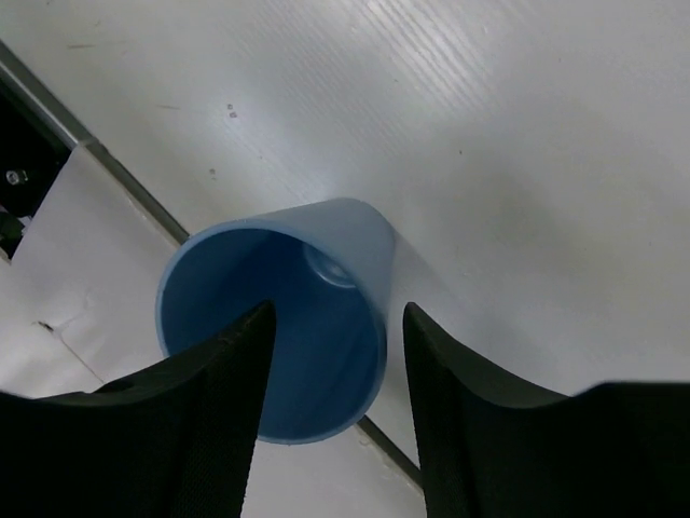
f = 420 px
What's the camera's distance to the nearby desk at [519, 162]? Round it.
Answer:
0.23 m
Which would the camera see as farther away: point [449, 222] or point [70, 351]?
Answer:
point [70, 351]
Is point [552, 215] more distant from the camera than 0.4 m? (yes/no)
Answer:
no
